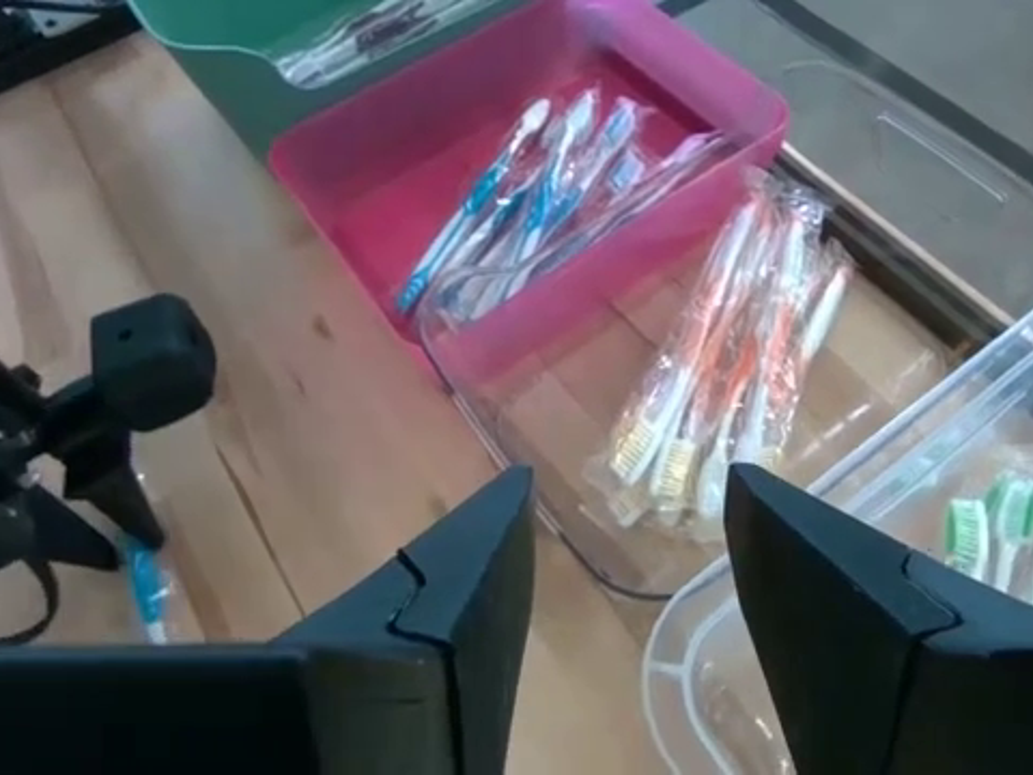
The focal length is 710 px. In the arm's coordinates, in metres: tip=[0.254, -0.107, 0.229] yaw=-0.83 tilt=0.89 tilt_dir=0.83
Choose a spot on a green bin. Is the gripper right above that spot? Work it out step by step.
Green bin: pixel (270, 65)
Going straight down, the gripper lands at: (659, 623)
Offset right in the image ≈ -0.195 m
Offset up in the image ≈ 0.303 m
Image right, in the arm's axes = (cos(yaw), sin(yaw)) = (cos(-0.83), sin(-0.83)) = (0.675, -0.738)
Image up, in the arm's axes = (-sin(yaw), cos(yaw)) = (0.738, 0.675)
Move = offset right × image right + offset up × image up = -0.195 × (0.675, -0.738) + 0.303 × (0.738, 0.675) = (0.092, 0.348) m
Goal = tip + move = (0.254, -0.107) + (0.092, 0.348) = (0.346, 0.241) m
Distance to move = √(0.092² + 0.348²) = 0.360 m
Lined up (within 0.02 m)? 0.360 ≥ 0.02, so no
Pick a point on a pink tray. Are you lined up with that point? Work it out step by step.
Pink tray: pixel (375, 162)
Going straight down, the gripper lands at: (659, 623)
Offset right in the image ≈ -0.168 m
Offset up in the image ≈ 0.313 m
Image right, in the arm's axes = (cos(yaw), sin(yaw)) = (cos(-0.83), sin(-0.83)) = (0.675, -0.738)
Image up, in the arm's axes = (-sin(yaw), cos(yaw)) = (0.738, 0.675)
Move = offset right × image right + offset up × image up = -0.168 × (0.675, -0.738) + 0.313 × (0.738, 0.675) = (0.118, 0.335) m
Goal = tip + move = (0.254, -0.107) + (0.118, 0.335) = (0.372, 0.228) m
Distance to move = √(0.118² + 0.335²) = 0.355 m
Lined up (within 0.02 m)? 0.355 ≥ 0.02, so no
